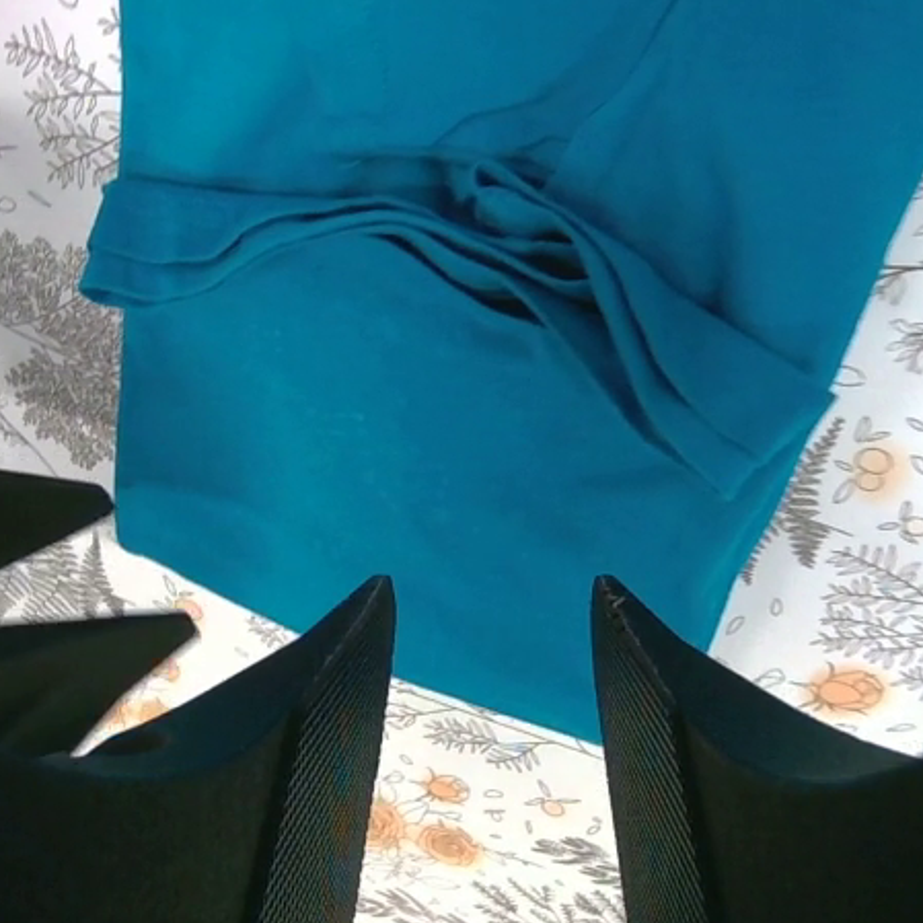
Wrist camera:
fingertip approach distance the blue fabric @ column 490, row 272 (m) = 0.094
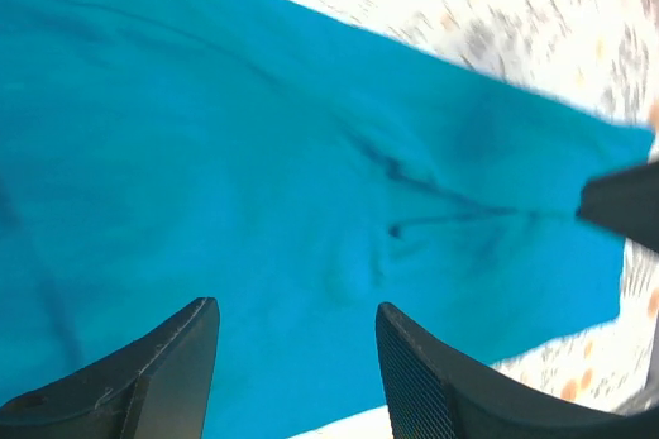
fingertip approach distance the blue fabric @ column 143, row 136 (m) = 0.082
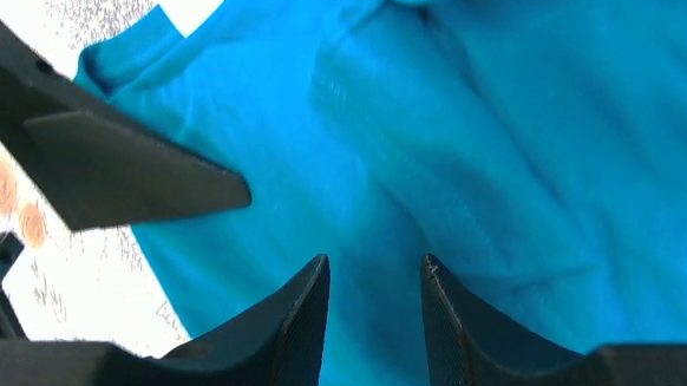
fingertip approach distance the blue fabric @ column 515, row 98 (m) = 0.030
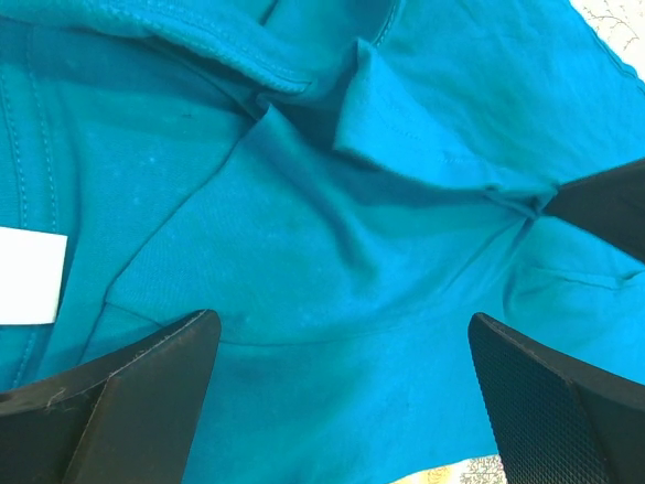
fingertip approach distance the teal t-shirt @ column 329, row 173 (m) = 0.064
